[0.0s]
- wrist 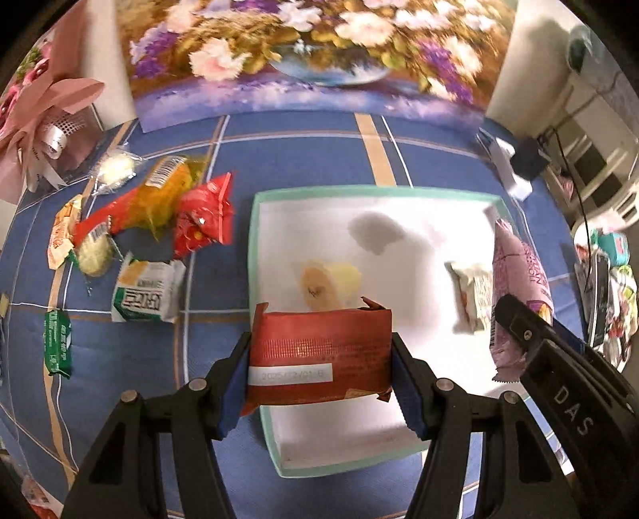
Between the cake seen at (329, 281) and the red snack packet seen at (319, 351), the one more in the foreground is the red snack packet.
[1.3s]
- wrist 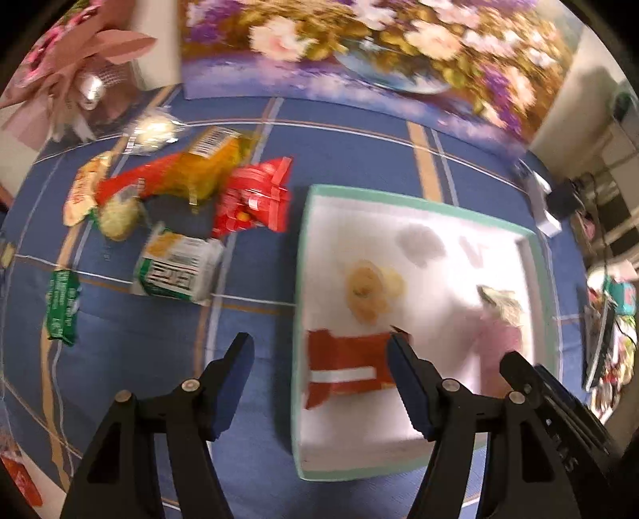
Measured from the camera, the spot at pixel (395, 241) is 9 in away.
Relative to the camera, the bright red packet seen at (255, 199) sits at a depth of 7 in.
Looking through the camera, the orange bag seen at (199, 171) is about 7 in away.
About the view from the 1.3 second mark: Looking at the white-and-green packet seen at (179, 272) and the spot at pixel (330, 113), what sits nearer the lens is the white-and-green packet seen at (179, 272).
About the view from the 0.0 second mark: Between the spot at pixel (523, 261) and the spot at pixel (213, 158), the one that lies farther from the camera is the spot at pixel (213, 158).
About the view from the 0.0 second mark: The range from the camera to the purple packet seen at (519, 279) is 4 in.
